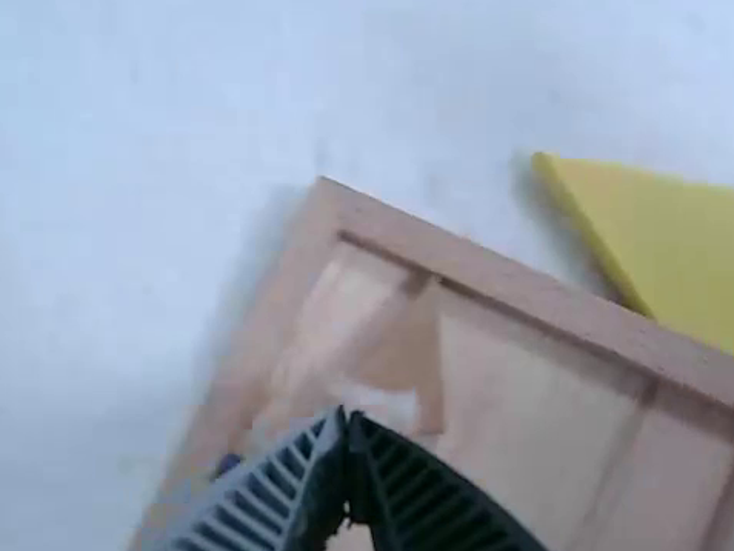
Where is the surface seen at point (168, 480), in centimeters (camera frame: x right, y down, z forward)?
(-4.7, 4.9, 16.4)

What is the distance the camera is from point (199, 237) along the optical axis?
0.587 ft

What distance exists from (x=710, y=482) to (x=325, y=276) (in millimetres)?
102

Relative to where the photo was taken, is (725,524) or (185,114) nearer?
(725,524)

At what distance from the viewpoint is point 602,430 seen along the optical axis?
16.0 centimetres

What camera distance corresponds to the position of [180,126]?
0.612 feet

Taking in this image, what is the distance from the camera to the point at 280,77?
18.8 cm

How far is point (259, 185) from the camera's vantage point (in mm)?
181

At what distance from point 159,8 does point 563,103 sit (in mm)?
112

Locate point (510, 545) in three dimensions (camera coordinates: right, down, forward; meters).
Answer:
(0.019, 0.037, 0.092)

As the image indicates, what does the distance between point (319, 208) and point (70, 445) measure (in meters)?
0.084

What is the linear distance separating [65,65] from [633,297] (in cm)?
16.0

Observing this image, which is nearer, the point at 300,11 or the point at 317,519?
the point at 317,519

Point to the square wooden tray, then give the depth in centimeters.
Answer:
[557,297], 16.5 centimeters

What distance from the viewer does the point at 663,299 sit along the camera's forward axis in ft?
0.536

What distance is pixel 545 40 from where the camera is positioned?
0.612ft

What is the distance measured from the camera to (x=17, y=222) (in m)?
0.183

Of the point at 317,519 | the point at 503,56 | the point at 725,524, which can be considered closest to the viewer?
the point at 317,519
